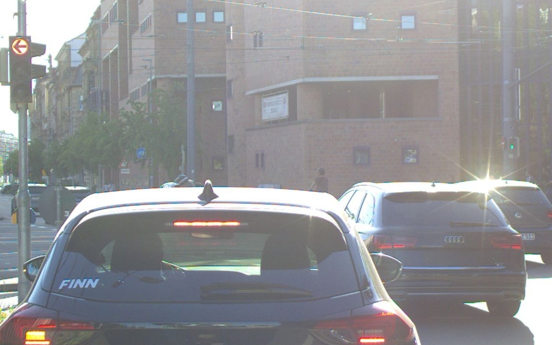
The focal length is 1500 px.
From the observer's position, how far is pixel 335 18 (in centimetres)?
7475

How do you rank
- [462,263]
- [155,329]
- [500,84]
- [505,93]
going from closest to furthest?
[155,329], [462,263], [505,93], [500,84]

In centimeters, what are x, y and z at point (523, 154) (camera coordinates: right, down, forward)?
(1098, -80, 6637)

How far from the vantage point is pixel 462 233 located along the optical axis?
14.6 meters

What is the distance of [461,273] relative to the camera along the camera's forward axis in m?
14.5

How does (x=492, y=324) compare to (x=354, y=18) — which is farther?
(x=354, y=18)

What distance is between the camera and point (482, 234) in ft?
48.3

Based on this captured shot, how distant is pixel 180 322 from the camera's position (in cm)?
534

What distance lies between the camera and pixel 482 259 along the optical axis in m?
14.6

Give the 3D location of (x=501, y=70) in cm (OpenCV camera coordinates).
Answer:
(1113, -503, 7424)

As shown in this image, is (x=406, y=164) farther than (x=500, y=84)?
No

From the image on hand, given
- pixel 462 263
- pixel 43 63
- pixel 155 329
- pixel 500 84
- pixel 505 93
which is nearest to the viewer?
pixel 155 329

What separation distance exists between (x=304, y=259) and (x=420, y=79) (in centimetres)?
7081

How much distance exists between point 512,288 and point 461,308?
55cm

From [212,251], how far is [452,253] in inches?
357

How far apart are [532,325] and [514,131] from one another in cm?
5907

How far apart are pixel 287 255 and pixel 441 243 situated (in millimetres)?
9181

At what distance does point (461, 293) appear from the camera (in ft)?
47.6

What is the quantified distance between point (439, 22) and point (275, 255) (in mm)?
69746

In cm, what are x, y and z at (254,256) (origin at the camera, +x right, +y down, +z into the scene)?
(-8, 31, 567)

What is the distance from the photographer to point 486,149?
246 ft

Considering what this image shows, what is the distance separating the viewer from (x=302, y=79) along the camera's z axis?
77.6 m

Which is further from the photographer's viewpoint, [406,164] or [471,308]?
[406,164]
